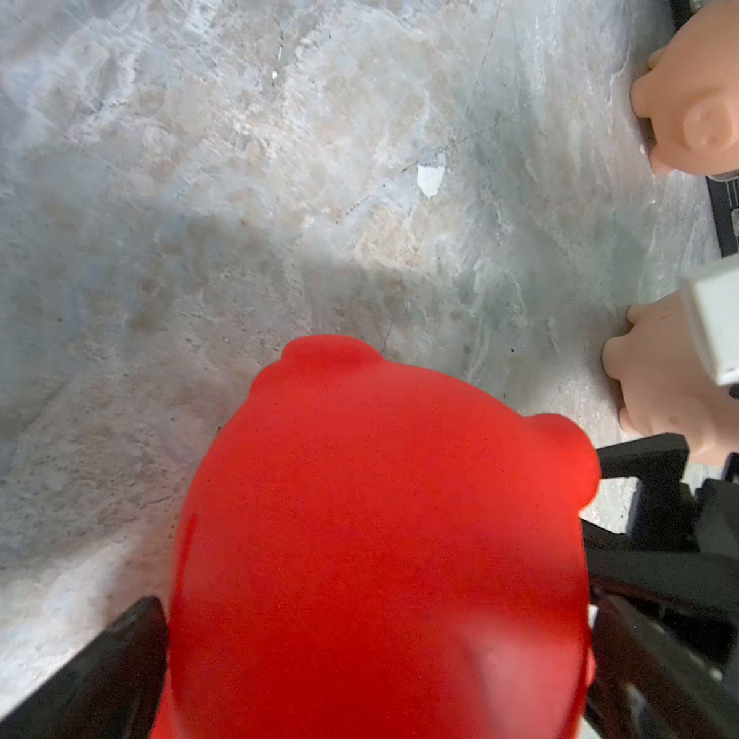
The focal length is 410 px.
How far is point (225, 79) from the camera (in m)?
0.143
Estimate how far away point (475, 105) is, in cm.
21.7
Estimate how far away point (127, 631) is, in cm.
8.1
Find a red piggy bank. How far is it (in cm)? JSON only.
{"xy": [380, 604], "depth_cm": 7.8}
